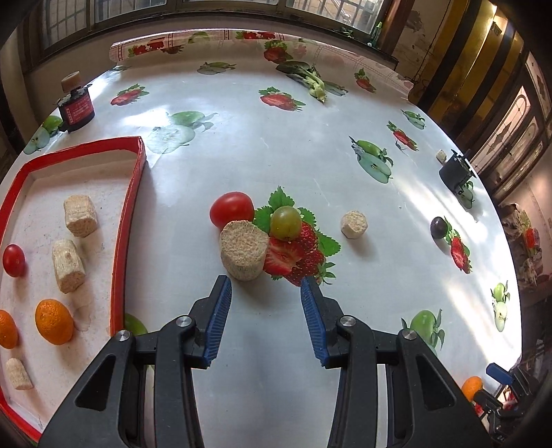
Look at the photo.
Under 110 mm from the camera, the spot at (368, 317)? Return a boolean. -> false
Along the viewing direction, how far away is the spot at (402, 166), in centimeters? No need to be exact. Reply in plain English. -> From the lens, the spot at (402, 166) is about 28 cm away.
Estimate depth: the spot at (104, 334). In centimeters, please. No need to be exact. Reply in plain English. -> The estimated depth of the spot at (104, 334) from the camera is 11 cm.
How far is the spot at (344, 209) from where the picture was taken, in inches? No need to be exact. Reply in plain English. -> Measured from the camera, the spot at (344, 209) is 8 in away.
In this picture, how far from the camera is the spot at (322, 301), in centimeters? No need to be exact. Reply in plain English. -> Seen from the camera, the spot at (322, 301) lies at a depth of 9 cm.
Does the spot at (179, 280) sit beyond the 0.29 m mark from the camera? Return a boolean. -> false
